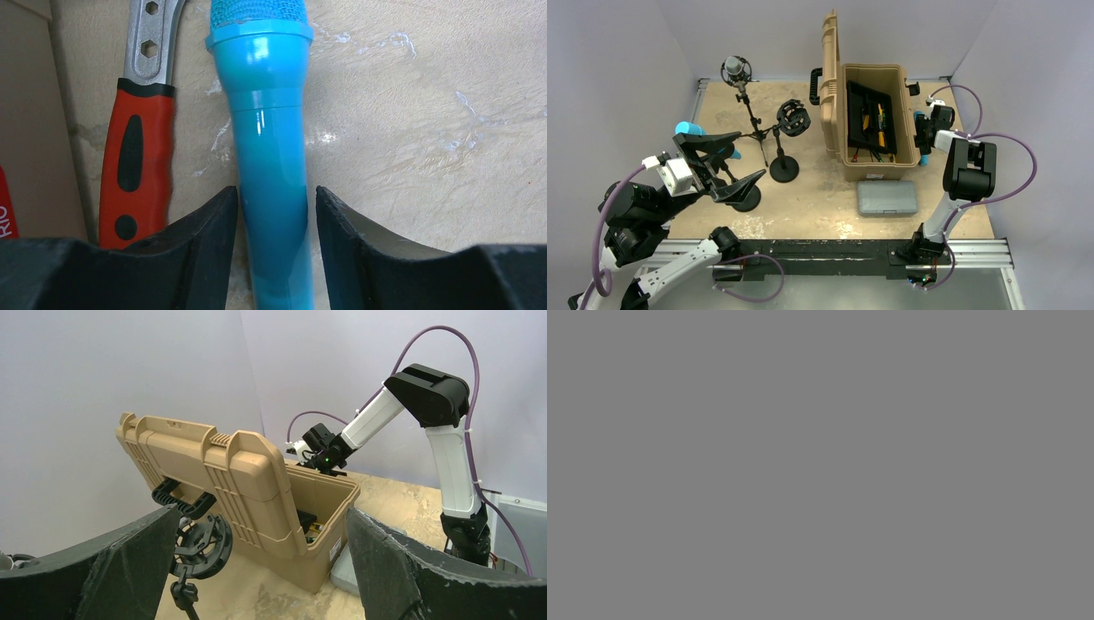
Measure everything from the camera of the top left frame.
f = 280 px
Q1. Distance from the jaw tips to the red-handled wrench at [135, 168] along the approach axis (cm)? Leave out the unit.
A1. 1.7

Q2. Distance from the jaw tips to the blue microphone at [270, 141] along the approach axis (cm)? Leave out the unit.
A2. 0.9

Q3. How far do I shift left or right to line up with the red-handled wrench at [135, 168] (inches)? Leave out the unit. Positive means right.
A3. -3.0

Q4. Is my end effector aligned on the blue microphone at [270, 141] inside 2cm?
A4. nope

